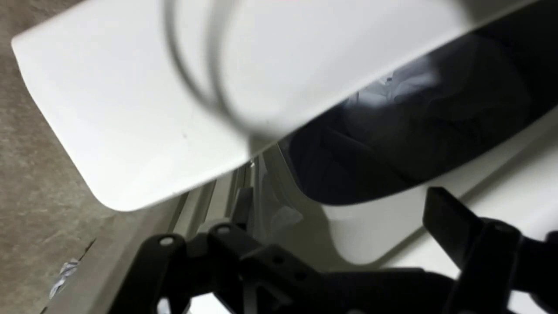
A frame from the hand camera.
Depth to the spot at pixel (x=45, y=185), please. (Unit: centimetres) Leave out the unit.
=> 119.3
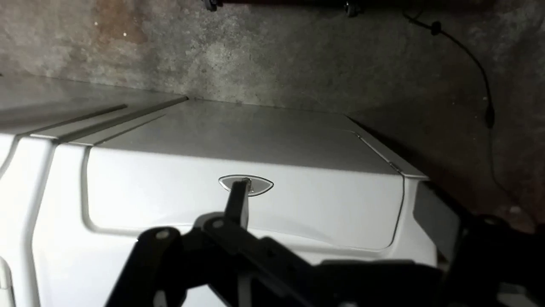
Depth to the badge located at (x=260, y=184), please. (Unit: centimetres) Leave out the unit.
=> 54.1
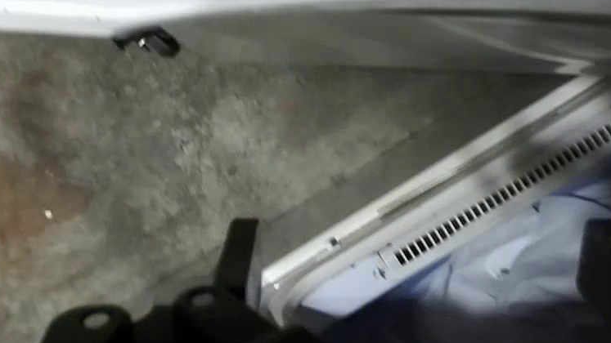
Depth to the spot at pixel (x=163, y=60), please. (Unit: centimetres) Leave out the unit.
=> 111.2
